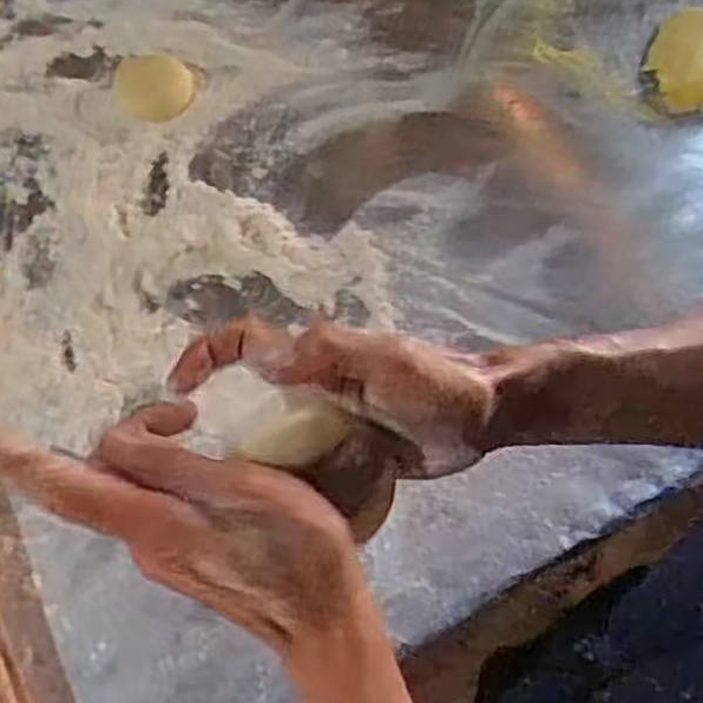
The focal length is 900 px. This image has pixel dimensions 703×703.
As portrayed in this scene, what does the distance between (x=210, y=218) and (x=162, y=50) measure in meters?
0.170

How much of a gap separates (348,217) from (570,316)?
164 mm

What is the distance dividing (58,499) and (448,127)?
1.450 feet

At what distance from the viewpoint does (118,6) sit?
2.298 feet

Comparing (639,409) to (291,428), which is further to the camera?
(639,409)

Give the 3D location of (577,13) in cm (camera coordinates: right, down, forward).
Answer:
(17.8, -26.7, 71.1)

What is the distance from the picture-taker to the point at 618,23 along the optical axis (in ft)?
2.307

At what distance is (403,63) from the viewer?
2.259 feet

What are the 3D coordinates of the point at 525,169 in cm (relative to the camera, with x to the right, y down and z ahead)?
(12.3, -12.9, 63.8)

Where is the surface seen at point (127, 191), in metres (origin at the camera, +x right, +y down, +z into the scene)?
(-0.155, -0.111, 0.620)

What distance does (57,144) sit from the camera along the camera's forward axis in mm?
640

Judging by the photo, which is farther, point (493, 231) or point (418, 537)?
point (493, 231)

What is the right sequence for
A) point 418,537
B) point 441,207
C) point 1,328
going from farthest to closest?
point 441,207, point 1,328, point 418,537

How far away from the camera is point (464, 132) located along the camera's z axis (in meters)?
0.657

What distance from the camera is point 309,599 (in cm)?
33.0

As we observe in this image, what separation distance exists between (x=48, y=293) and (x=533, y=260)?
32.0cm

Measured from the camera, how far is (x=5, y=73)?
66.8 centimetres

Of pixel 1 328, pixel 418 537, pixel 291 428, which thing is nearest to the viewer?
pixel 291 428

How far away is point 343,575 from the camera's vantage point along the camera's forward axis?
33.5 centimetres

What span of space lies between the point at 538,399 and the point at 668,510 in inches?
5.98

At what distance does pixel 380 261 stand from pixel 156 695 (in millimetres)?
302

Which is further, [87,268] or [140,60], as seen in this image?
[140,60]

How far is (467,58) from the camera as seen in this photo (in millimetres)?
688
